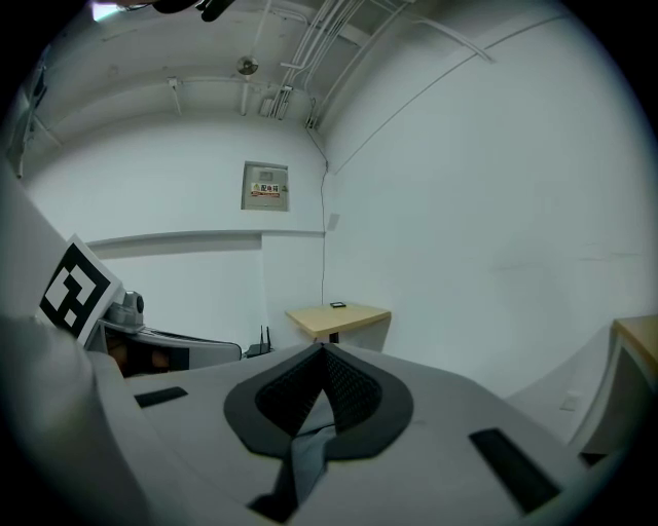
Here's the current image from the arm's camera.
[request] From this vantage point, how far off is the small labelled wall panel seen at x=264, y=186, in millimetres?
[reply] 1288
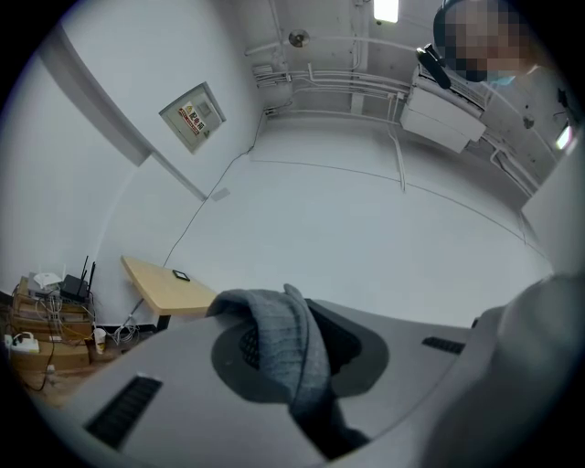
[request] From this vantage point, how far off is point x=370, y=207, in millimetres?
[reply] 968
